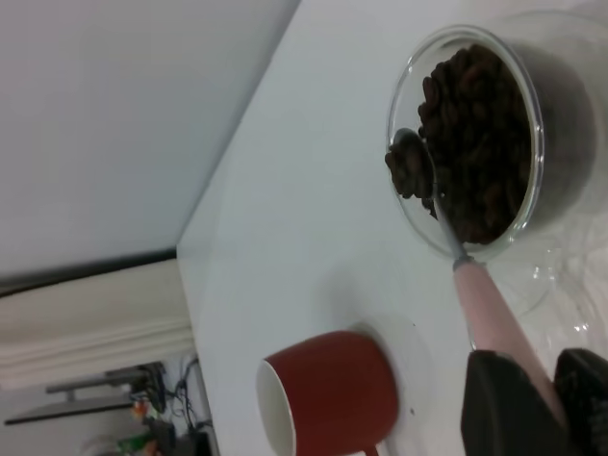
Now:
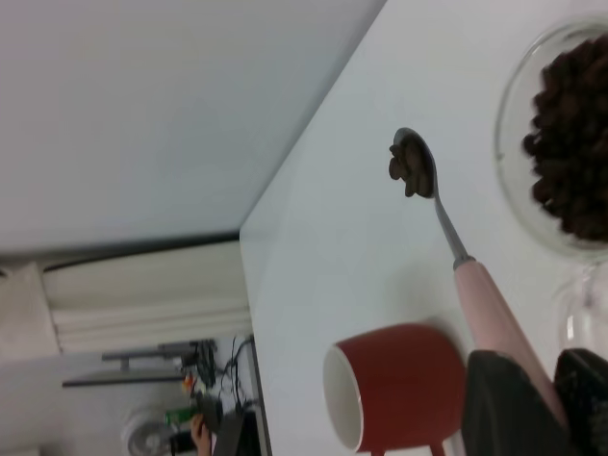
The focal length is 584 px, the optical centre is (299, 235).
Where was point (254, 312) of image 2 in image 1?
[197, 331]
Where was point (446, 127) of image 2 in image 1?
[358, 137]
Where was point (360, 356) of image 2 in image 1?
[289, 369]
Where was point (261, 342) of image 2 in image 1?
[206, 362]
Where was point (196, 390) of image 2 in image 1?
[148, 415]
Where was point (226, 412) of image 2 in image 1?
[179, 436]
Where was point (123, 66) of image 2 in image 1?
[34, 91]
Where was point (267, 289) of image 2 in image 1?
[208, 307]
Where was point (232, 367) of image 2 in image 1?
[181, 389]
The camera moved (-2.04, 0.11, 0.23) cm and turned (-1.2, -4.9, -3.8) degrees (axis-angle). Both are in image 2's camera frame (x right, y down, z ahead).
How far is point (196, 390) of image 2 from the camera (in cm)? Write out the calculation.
Same point in image 1: (148, 415)
Lens distortion: small
With the camera's turn undone = (148, 415) rotated by (1.2, 4.9, 3.8) degrees = (190, 390)
Parallax in x = 190 - 196 = -6 px, too small to triangulate
Depth by eye ≈ 236.6 cm
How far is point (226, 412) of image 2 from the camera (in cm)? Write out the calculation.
Same point in image 1: (179, 436)
Lens distortion: small
With the camera's turn undone = (179, 436) rotated by (1.2, 4.9, 3.8) degrees = (219, 413)
Parallax in x = 219 - 226 = -7 px, too small to triangulate
Depth by eye ≈ 179.1 cm
